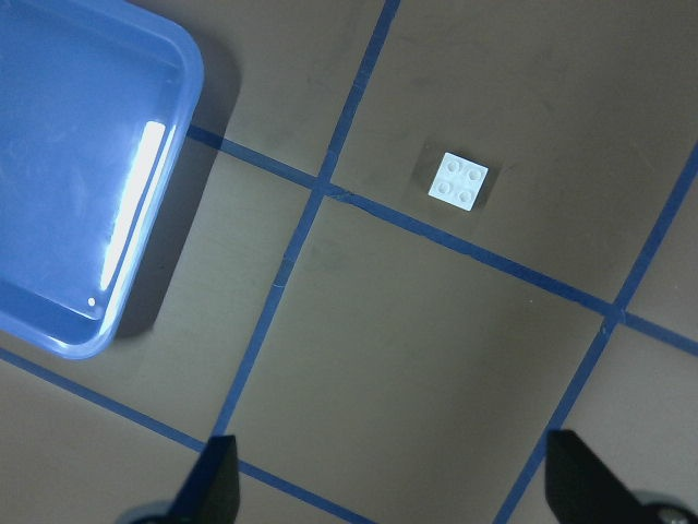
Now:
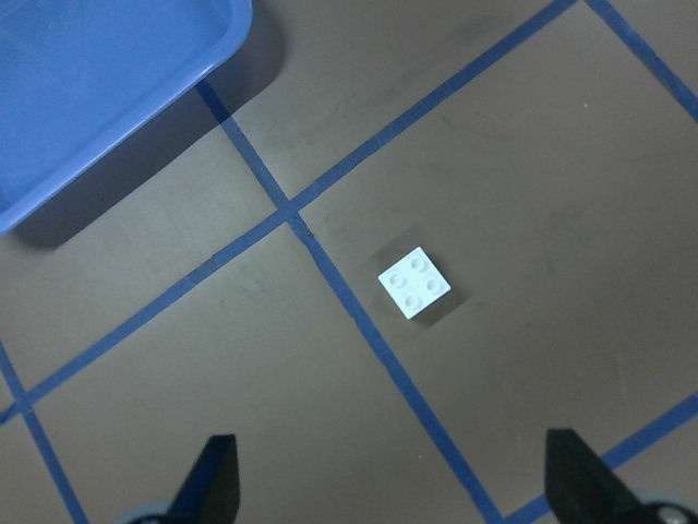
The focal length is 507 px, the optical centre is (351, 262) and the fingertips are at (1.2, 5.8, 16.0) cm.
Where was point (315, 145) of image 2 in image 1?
[310, 121]
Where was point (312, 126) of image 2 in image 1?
[297, 106]
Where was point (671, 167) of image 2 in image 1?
out of view
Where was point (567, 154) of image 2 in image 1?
[515, 9]
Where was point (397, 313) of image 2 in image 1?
[456, 211]
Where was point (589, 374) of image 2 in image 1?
[619, 169]
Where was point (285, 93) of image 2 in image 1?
[257, 93]
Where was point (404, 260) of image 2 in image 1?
[441, 169]
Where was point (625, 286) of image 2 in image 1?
[612, 88]
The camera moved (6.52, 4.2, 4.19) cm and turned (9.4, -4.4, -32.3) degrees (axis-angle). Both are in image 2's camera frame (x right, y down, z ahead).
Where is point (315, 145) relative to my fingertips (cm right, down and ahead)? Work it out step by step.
In image 1: (310, 121)
Lens distortion: small
Without the rotation = (310, 121) rotated by (-9.4, 4.4, 32.3) degrees = (405, 214)
Disparity in x = 405 − 315 = 90 px
Pixels from centre = 405 − 351 = 54 px
Depth = (focal length × move right − pixels from centre × move ahead) ÷ disparity = (507 × 6.52 − 54 × 4.19) ÷ 90 = (3305.64 − 226.26) ÷ 90 = 3079.38 ÷ 90 = 34.2 cm
Right of the camera = (x − centre x) × depth ÷ focal length = (315 − 351) × 34.2 ÷ 507 = -2.4 cm
Down from the camera = (y − centre y) × depth ÷ focal length = (145 − 262) × 34.2 ÷ 507 = -7.9 cm
From the fingertips = (right, down, depth) − fingertips = (-2.4, -7.9, 34.2) − (1.2, 5.8, 16.0) = (-3.6, -13.7, 18.2) cm
Between the fingers? no
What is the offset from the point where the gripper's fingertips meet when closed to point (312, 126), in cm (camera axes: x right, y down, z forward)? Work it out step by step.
In image 1: (297, 106)
Lens distortion: small
Without the rotation = (297, 106) rotated by (-9.4, 4.4, 32.3) degrees = (401, 195)
Disparity in x = 401 − 312 = 89 px
Pixels from centre = 401 − 351 = 50 px
Depth = (focal length × move right − pixels from centre × move ahead) ÷ disparity = (507 × 6.52 − 50 × 4.19) ÷ 89 = (3305.64 − 209.5) ÷ 89 = 3096.14 ÷ 89 = 34.8 cm
Right of the camera = (x − centre x) × depth ÷ focal length = (312 − 351) × 34.8 ÷ 507 = -2.7 cm
Down from the camera = (y − centre y) × depth ÷ focal length = (126 − 262) × 34.8 ÷ 507 = -9.3 cm
From the fingertips = (right, down, depth) − fingertips = (-2.7, -9.3, 34.8) − (1.2, 5.8, 16.0) = (-3.9, -15.1, 18.8) cm
Between the fingers? no
